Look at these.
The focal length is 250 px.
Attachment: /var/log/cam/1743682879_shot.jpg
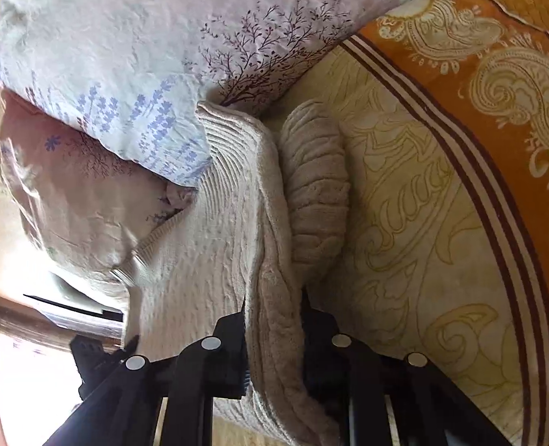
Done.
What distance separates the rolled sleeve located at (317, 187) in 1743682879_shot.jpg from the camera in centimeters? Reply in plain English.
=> It's about 11.0 centimeters away.
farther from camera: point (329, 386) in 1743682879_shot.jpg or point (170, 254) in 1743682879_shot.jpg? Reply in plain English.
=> Probably point (170, 254) in 1743682879_shot.jpg.
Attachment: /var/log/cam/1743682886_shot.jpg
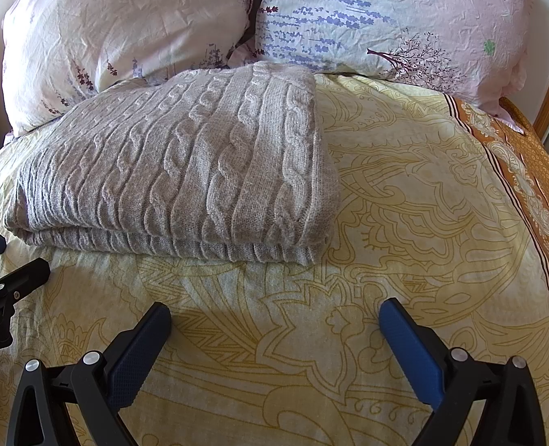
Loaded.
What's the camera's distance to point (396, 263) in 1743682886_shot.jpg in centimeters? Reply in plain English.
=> I'd say 12.4 centimeters.
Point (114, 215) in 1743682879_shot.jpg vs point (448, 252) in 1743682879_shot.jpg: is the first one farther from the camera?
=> Yes.
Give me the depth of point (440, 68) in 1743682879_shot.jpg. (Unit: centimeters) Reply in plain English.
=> The camera is 9.1 centimeters from point (440, 68) in 1743682879_shot.jpg.
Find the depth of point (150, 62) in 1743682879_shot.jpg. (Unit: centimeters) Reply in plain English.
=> Estimated at 13.4 centimeters.
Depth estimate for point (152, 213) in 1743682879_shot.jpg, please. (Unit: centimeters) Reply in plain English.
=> 32.7 centimeters from the camera.
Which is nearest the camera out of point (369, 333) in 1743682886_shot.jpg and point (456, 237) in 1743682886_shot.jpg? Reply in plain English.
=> I'd say point (369, 333) in 1743682886_shot.jpg.
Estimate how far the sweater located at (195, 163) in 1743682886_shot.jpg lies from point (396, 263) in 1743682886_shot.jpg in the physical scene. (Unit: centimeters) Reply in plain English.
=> That's roughly 11.4 centimeters.
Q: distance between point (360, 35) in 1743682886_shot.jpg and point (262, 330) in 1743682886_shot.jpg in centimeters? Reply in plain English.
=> About 32.1 centimeters, straight-line.
